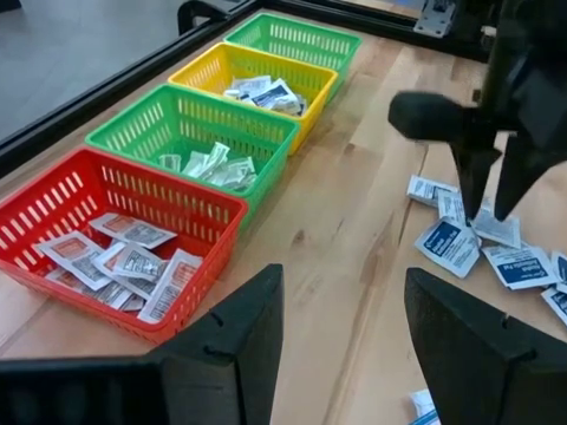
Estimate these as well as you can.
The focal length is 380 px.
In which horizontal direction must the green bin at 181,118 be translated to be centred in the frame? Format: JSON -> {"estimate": "right"}
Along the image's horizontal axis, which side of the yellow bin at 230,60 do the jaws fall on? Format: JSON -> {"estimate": "right"}
